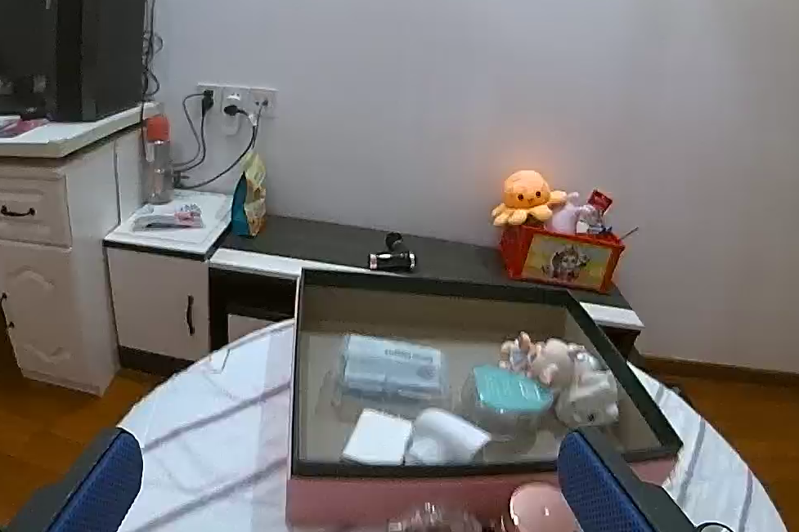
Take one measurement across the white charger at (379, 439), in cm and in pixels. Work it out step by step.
Physical size ≈ 3.8 cm
Opposite edges: (352, 432), (407, 448)
Size in pixels = sqrt((407 - 352)^2 + (448 - 432)^2) = 57 px
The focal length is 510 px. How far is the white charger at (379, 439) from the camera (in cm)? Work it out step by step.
Distance from the camera = focal length * physical size / size in pixels = 510 * 3.8 / 57 = 34.0 cm
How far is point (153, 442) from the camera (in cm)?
32.3
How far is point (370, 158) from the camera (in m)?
1.449
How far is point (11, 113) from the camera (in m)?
1.180
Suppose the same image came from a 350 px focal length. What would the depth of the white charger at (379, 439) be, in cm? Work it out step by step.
Distance from the camera = focal length * physical size / size in pixels = 350 * 3.8 / 57 = 23.3 cm
